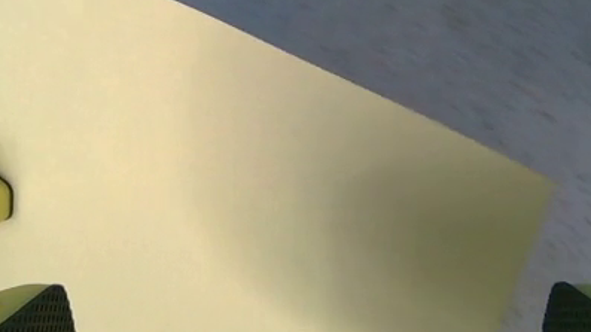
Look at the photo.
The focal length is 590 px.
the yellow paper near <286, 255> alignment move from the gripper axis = left by 0.5 centimetres / down by 2.8 centimetres
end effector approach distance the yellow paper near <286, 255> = 4.6 centimetres
